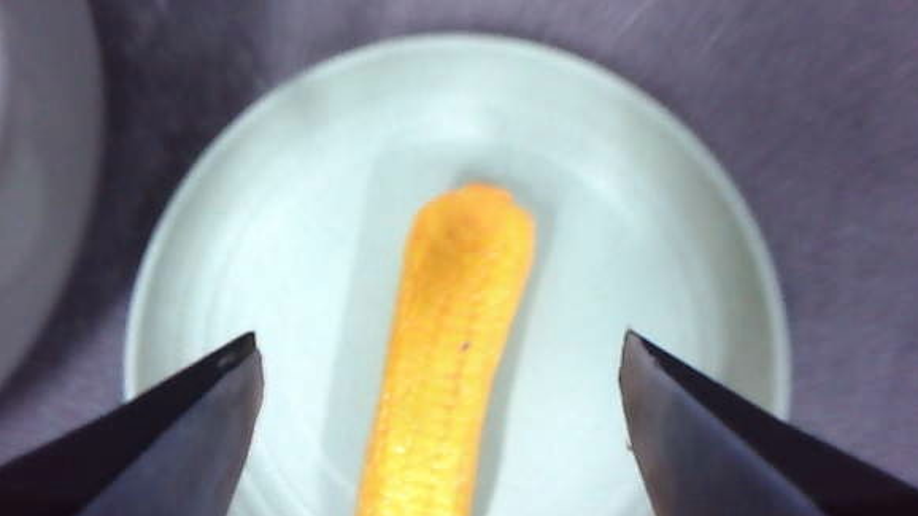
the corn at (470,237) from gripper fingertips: 0.078 meters
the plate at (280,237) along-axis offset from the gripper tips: 0.111 meters
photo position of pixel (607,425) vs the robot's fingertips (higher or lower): Lower
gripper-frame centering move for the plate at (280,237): Left 0.056 meters; down 0.024 meters
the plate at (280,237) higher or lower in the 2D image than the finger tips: Higher
